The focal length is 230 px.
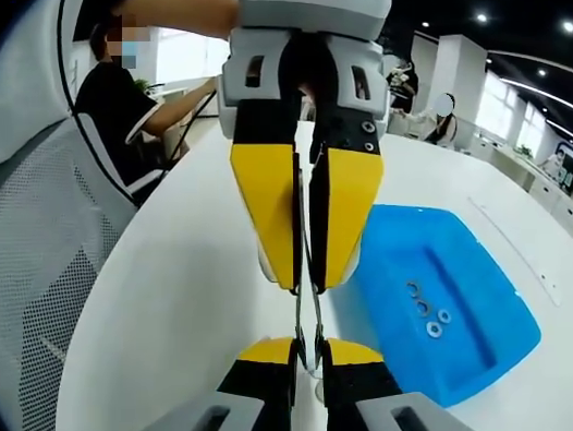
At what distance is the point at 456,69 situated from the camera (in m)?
2.356

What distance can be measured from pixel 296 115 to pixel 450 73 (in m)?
4.242

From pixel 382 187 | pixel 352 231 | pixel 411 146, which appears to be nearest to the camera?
pixel 352 231

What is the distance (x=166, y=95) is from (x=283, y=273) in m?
3.919

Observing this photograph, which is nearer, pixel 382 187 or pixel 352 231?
pixel 352 231

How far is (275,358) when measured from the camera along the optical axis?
7.9cm

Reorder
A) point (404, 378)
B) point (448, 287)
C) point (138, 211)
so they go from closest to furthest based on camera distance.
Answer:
point (404, 378) < point (448, 287) < point (138, 211)

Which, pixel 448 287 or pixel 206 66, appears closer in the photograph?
pixel 448 287

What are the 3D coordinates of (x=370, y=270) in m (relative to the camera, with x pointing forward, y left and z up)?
(0.161, -0.063, -0.040)

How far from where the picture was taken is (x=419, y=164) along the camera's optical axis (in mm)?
492

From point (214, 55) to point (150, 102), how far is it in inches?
159.90

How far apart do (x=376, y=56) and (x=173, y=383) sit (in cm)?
22.9

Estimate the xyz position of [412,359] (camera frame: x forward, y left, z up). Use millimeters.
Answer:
(96, -69, -80)

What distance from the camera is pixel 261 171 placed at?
0.243 feet

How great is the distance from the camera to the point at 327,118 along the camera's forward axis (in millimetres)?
84

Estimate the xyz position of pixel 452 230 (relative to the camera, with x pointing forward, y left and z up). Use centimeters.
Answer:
(19.4, -17.2, -1.3)

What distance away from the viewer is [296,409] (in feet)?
0.330

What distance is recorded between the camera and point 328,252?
0.071 m

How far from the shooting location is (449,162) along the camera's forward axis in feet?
1.901

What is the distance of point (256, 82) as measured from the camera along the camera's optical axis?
0.289ft

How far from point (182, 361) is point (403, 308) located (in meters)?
0.147

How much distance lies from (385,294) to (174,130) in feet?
2.997

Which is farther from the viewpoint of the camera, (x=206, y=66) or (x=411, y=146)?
(x=206, y=66)
